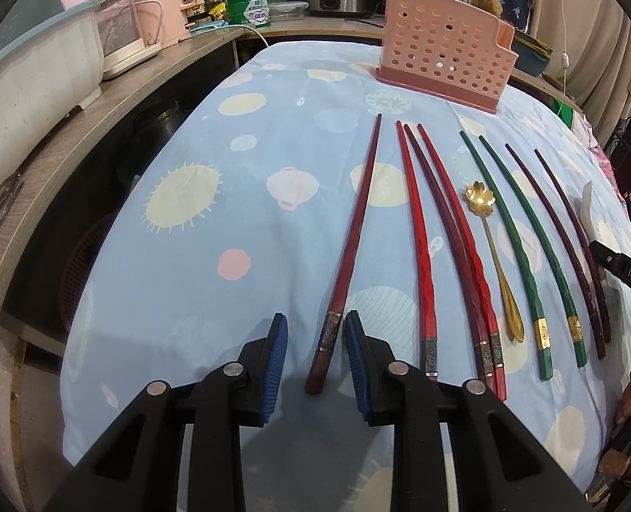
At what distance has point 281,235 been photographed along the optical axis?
0.153m

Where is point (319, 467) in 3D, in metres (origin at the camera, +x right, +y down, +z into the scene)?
(0.002, 0.096, 0.089)

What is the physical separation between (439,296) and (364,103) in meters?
0.213

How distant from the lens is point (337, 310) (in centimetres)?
13.0

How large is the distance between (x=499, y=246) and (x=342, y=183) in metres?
0.122

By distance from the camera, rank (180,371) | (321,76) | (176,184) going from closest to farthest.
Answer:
(180,371) < (176,184) < (321,76)

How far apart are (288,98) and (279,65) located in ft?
0.406

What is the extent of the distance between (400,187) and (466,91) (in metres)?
0.241

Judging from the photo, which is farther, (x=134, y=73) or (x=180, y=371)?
(x=134, y=73)

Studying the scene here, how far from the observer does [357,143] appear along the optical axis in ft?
0.656

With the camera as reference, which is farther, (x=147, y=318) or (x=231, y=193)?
(x=231, y=193)

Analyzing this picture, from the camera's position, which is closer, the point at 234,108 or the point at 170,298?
the point at 170,298

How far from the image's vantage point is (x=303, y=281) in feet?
0.454

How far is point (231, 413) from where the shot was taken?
5.8 centimetres

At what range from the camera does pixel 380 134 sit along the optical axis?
0.684 ft

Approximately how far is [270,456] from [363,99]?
310 millimetres

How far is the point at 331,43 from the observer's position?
15.84 inches

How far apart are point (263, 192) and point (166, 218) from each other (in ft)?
0.236

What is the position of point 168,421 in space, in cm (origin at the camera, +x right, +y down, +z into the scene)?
(-4.0, 4.6, 5.2)

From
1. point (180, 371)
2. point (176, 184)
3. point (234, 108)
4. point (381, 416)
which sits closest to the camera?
point (381, 416)

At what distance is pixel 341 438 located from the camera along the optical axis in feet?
0.320

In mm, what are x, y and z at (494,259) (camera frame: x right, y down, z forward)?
(120, 3, 146)

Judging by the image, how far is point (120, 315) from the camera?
12.6 cm
